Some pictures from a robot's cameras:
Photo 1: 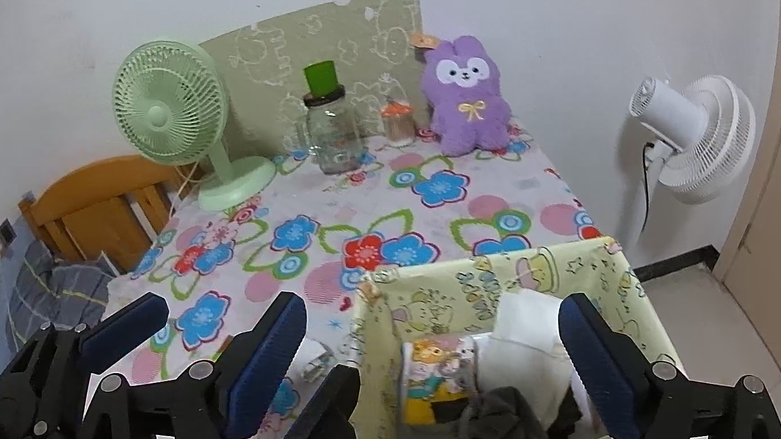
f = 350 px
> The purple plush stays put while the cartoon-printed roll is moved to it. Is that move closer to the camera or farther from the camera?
Farther
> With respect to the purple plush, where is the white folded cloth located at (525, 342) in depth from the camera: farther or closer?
Closer
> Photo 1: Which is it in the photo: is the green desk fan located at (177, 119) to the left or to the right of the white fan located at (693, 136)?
Left
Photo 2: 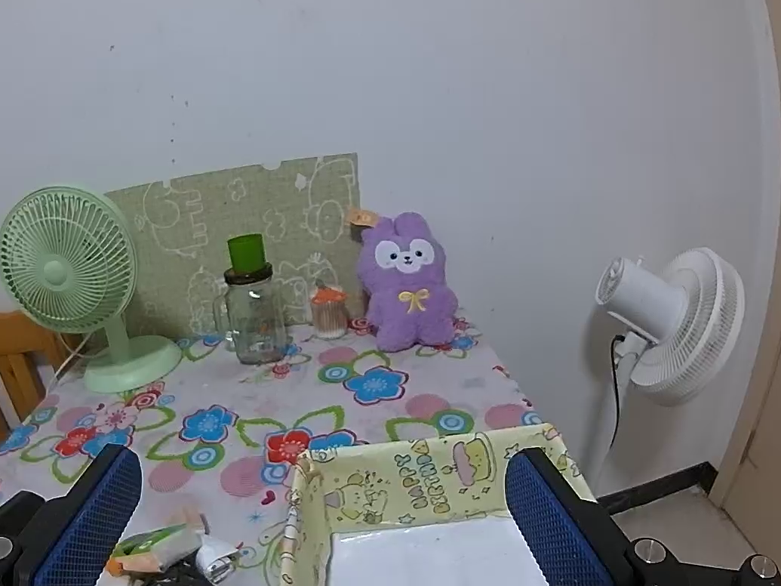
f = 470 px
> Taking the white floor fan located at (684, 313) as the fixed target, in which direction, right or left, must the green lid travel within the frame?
Right
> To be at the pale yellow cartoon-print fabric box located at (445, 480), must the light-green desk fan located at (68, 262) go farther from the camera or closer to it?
Closer
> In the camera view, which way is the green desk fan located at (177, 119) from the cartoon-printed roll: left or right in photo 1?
Left
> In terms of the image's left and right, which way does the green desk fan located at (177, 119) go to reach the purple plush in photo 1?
Right
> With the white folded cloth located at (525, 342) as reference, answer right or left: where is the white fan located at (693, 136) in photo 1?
Right
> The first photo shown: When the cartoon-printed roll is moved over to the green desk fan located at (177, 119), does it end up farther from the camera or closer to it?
Farther
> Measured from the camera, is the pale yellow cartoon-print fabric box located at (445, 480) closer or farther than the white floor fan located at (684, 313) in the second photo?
Closer
